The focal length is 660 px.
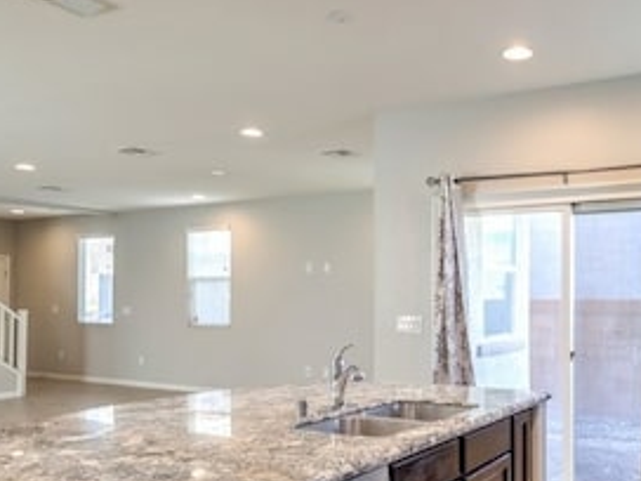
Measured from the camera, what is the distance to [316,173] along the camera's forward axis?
745 cm

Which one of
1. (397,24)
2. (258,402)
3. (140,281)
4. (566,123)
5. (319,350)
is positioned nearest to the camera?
(258,402)

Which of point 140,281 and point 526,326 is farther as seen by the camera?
point 140,281

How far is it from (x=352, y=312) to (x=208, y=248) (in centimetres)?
264

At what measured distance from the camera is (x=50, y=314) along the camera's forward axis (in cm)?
1198

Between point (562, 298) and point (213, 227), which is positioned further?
point (213, 227)

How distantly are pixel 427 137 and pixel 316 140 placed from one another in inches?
56.6

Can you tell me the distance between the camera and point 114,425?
242 cm

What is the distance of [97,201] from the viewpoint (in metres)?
9.95

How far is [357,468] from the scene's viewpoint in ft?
5.77

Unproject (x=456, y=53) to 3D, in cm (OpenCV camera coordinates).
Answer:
(77, -103, 367)

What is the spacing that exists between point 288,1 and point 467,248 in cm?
198

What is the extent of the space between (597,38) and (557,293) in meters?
1.62

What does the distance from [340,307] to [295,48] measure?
16.7 feet

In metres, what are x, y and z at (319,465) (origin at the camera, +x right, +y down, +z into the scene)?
(0.00, 0.60, 1.76)

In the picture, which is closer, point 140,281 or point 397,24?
point 397,24

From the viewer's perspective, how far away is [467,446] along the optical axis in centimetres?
231

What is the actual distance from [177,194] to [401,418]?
22.6 feet

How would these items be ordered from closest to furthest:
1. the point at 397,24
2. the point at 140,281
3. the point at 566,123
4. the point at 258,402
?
the point at 258,402 < the point at 397,24 < the point at 566,123 < the point at 140,281

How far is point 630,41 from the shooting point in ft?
10.8

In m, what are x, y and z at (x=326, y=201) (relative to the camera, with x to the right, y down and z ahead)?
(0.15, -0.48, 8.81)

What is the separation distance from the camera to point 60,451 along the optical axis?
2040 mm

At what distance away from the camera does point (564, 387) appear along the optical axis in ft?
13.1
